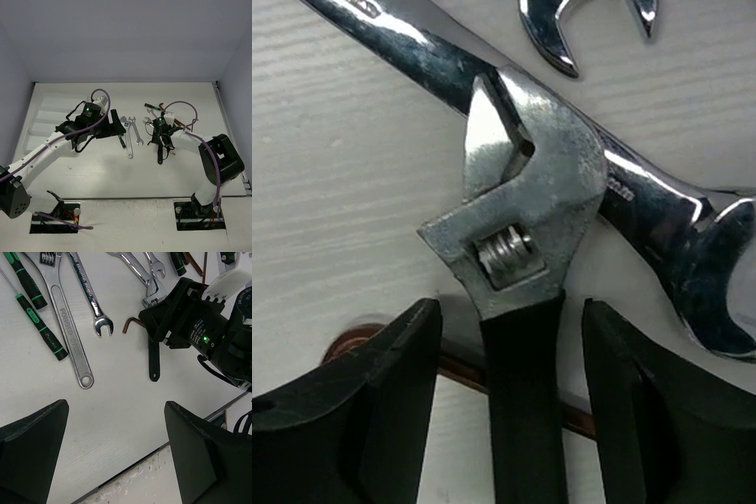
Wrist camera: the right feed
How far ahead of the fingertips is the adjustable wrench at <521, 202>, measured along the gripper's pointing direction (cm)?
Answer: 1.0 cm
